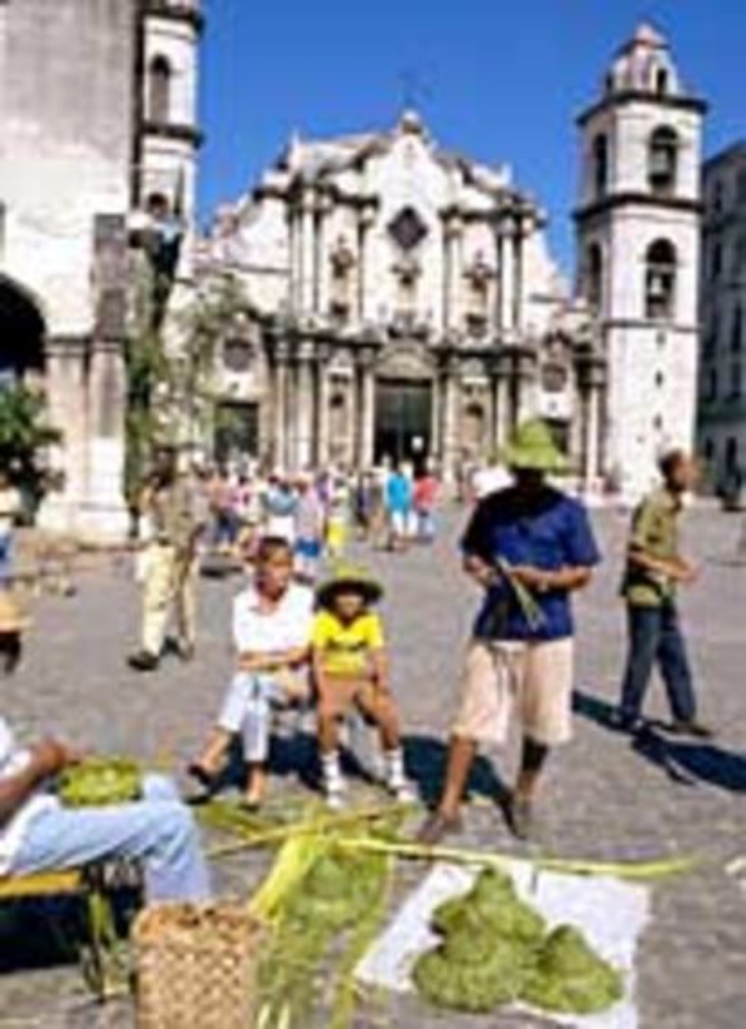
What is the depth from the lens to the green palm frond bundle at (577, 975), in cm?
535.9
